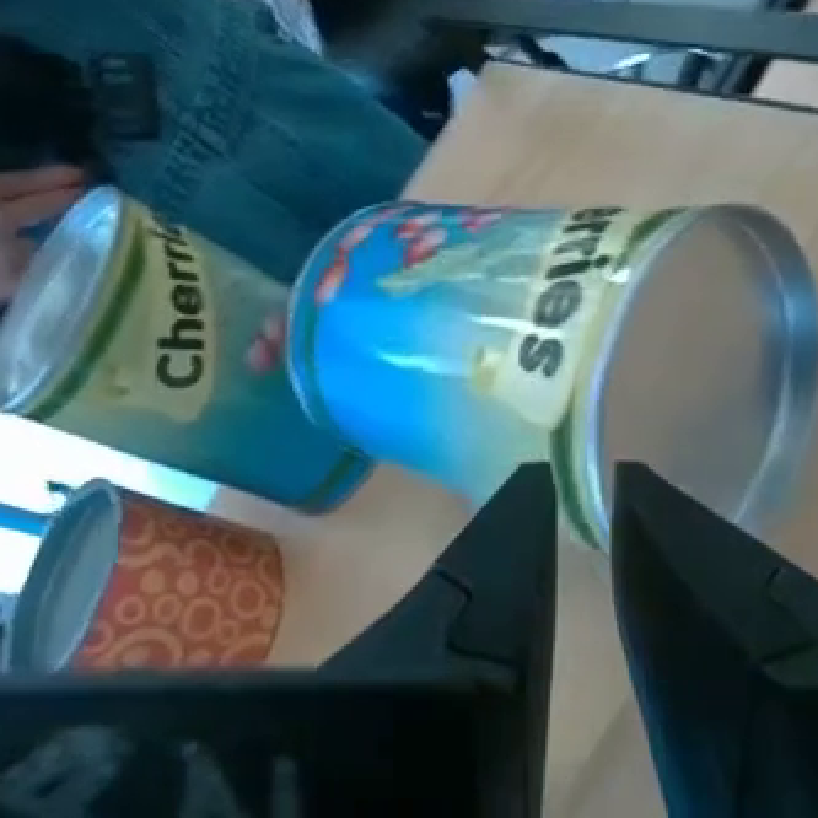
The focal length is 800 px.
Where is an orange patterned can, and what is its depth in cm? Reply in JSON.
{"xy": [153, 593], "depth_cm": 22.6}
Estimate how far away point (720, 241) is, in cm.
13.1
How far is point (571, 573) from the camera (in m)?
0.187
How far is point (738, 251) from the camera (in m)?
0.134
